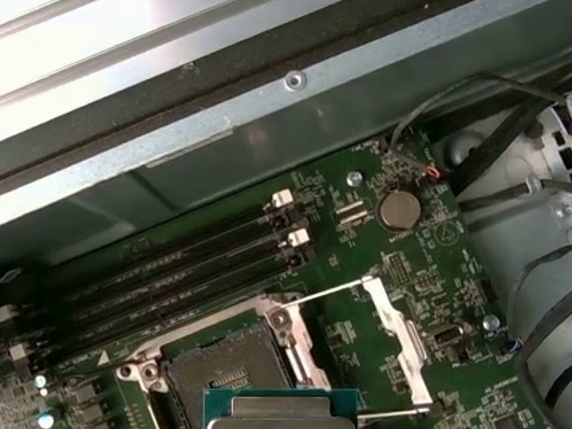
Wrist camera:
depth diff the spot at pixel column 367, row 106 - the spot at pixel column 390, row 26 (metres): 0.088
depth diff the spot at pixel column 533, row 370 - the spot at pixel column 469, row 26 (metres): 0.151
the spot at pixel column 511, row 213 camera distance (metres): 0.298
the spot at pixel column 125, row 270 depth estimate (metres): 0.266
